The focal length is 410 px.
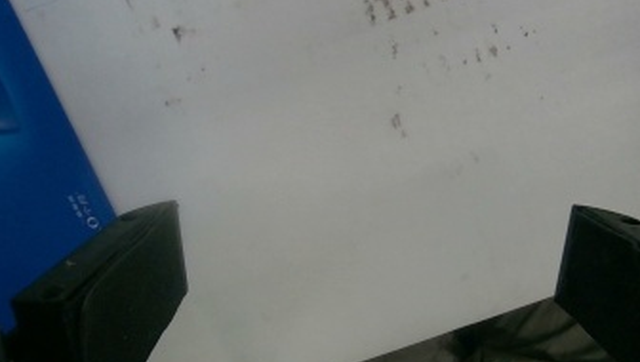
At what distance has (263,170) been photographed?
0.272 meters

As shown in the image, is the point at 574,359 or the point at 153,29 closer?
the point at 153,29

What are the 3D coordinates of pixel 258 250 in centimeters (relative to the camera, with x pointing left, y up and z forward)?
(4.2, -4.8, 28.4)

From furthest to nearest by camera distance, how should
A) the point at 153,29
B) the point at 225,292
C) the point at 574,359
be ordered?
the point at 574,359, the point at 225,292, the point at 153,29

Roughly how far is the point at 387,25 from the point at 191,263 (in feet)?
0.663

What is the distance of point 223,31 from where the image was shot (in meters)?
0.252

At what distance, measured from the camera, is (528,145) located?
10.83 inches

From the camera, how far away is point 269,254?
0.285 m

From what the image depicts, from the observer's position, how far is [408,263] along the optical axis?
291 mm

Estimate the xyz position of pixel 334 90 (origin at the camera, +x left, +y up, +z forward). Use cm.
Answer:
(-0.9, 5.7, 26.2)

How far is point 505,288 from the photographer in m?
0.299

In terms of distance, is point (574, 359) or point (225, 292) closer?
point (225, 292)

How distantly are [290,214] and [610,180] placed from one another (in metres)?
0.224

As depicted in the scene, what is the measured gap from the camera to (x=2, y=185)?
191 mm

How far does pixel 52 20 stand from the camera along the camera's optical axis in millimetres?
247

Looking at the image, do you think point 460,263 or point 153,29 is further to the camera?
point 460,263

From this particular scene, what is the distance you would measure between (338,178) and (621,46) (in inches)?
7.94

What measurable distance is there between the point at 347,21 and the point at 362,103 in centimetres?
5.0

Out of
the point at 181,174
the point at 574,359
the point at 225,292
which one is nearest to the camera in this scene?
the point at 181,174

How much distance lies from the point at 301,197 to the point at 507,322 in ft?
1.069

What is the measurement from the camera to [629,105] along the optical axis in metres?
0.272

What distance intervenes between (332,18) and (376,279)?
17.6 cm

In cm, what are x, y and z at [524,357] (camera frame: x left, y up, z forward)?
(-22.8, -19.6, 44.9)
